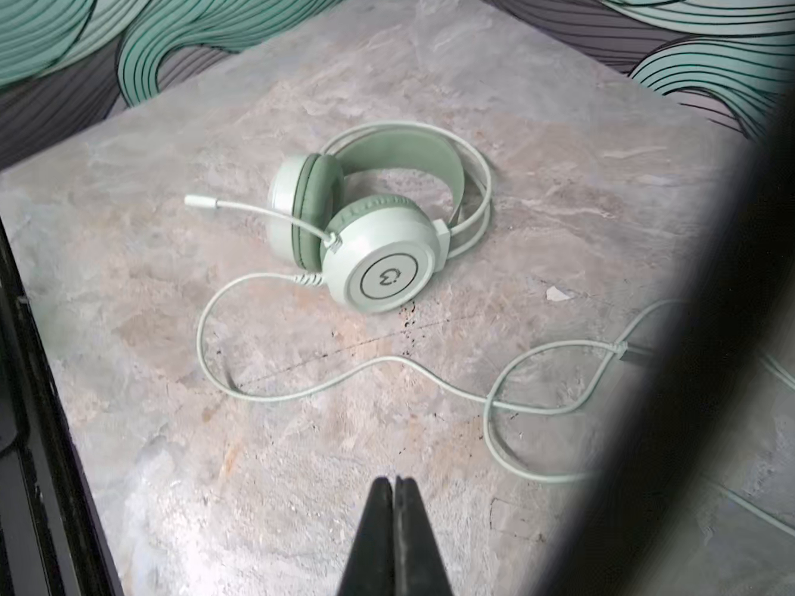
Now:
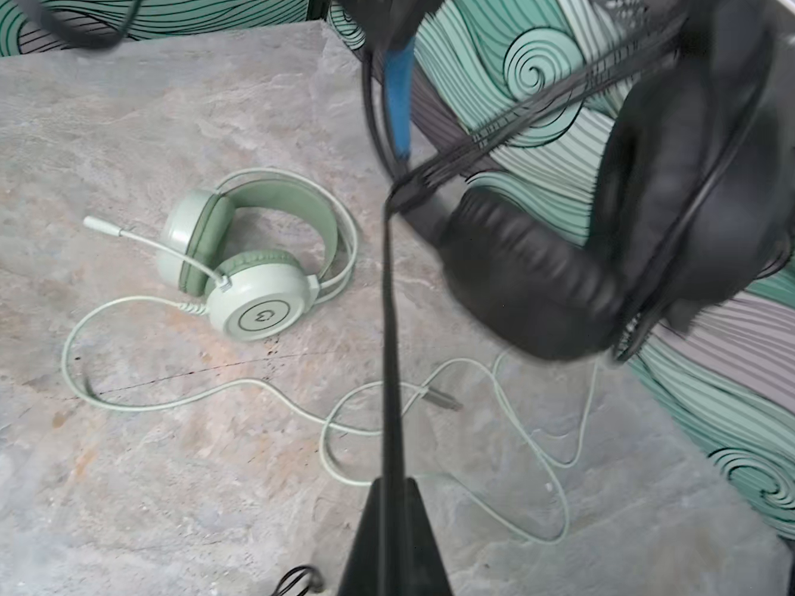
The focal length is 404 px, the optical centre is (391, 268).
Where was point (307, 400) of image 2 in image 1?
[459, 375]
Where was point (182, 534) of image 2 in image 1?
[335, 540]
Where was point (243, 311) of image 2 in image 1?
[362, 272]
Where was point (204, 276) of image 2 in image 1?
[315, 240]
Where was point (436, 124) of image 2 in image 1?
[570, 20]
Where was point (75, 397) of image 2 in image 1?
[218, 390]
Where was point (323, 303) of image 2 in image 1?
[461, 256]
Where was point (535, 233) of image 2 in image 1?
moved
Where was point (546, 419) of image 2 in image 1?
out of view
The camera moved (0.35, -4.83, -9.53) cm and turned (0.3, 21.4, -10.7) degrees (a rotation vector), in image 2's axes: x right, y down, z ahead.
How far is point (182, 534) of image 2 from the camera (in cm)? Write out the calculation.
Match in image 1: (335, 540)
Lens distortion: small, but non-square pixels can throw off triangulation
Depth by eye ≈ 34.2 cm
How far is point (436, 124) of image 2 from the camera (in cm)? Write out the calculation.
Match in image 1: (570, 20)
Lens distortion: small, but non-square pixels can throw off triangulation
Depth by eye ≈ 73.5 cm
